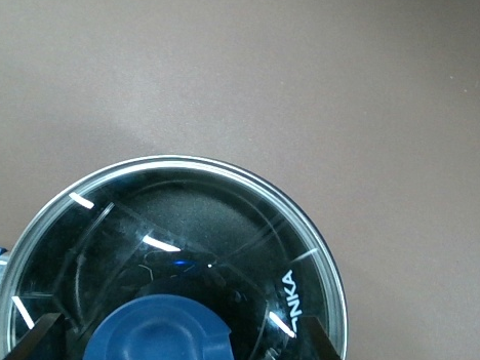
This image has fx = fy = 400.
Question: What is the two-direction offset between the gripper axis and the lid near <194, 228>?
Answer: Right by 0.3 centimetres and up by 2.5 centimetres

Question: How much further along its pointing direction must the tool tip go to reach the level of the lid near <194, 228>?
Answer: About 6.9 centimetres

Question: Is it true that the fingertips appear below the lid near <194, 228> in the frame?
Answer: Yes

